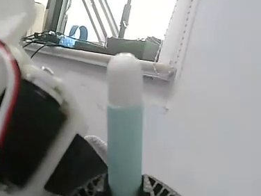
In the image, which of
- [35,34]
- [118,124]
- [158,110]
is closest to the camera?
[118,124]

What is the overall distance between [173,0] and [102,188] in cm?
70.8

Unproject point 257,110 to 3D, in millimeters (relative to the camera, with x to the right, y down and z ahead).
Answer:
(222, 21, 535)

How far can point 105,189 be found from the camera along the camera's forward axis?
0.11 meters

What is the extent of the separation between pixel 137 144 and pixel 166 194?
21mm

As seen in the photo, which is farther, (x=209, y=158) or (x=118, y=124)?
(x=209, y=158)

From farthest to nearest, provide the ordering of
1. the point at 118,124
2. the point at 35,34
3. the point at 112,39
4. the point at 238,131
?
1. the point at 35,34
2. the point at 112,39
3. the point at 238,131
4. the point at 118,124

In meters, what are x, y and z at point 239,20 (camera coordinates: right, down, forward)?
(0.209, -0.149, 0.605)

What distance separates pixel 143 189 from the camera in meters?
0.12

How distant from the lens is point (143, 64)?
75.6 centimetres

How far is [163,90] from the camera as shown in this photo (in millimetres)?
729

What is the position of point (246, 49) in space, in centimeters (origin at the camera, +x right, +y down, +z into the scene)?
(21.5, -8.9, 57.8)

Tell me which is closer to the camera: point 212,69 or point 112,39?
point 212,69

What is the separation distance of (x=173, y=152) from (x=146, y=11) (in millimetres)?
561

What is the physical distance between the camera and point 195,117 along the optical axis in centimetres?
63.9

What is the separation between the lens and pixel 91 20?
57.41 inches

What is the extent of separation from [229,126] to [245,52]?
0.459 feet

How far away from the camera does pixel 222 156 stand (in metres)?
0.57

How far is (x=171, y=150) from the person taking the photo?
26.38 inches

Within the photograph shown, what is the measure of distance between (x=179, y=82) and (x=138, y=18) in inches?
18.18

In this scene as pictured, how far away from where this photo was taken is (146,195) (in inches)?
4.42

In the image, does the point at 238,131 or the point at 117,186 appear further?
the point at 238,131
